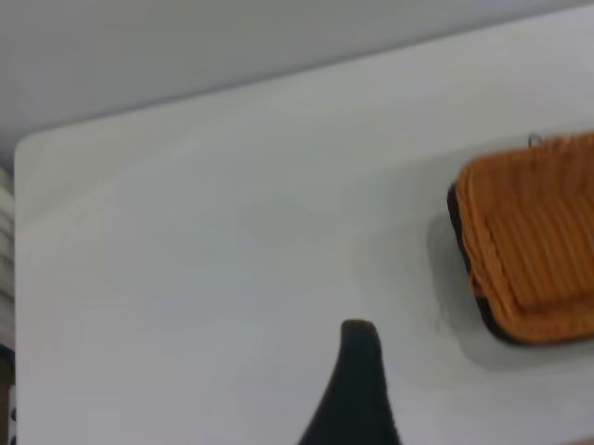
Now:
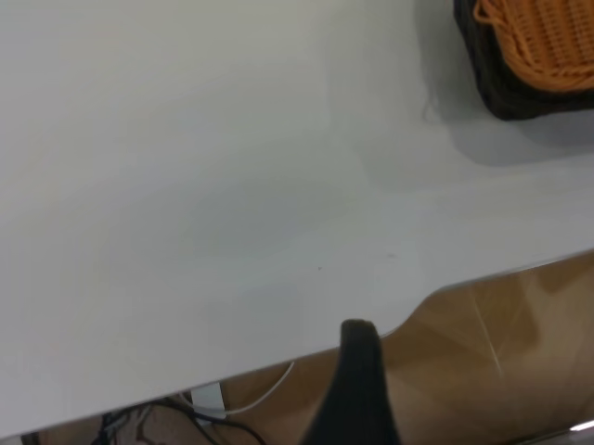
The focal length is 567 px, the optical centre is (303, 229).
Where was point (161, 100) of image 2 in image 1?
[223, 329]
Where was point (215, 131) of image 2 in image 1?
[266, 356]
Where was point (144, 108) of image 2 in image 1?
[209, 337]
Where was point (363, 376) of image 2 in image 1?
on the gripper
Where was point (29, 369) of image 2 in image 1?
out of view
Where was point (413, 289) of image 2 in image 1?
out of view
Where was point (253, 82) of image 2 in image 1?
[296, 312]
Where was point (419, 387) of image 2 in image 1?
out of view
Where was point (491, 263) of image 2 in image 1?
out of view
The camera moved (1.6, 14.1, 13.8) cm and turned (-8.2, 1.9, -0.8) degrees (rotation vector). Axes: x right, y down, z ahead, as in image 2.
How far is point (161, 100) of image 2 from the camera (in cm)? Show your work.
In image 1: (223, 329)
Lens distortion: small
With the camera's turn undone = (223, 329) rotated by (8.2, -1.9, 0.8) degrees = (204, 246)
Disparity in y = 246 - 100 = 146 px
Pixels from centre = 246 - 229 = 17 px
Depth = (focal length * move down - pixels from centre * move ahead) / disparity = (567 * 14.1 - 17 * 13.8) / 146 = (7994.7 - 234.6) / 146 = 7760.1 / 146 = 53.2 cm
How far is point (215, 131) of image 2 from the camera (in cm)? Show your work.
In image 1: (266, 356)
Lens distortion: small
With the camera's turn undone = (266, 356) rotated by (8.2, -1.9, 0.8) degrees = (247, 272)
Disparity in y = 272 - 131 = 141 px
Pixels from centre = 272 - 229 = 43 px
Depth = (focal length * move down - pixels from centre * move ahead) / disparity = (567 * 14.1 - 43 * 13.8) / 141 = (7994.7 - 593.4) / 141 = 7401.3 / 141 = 52.5 cm
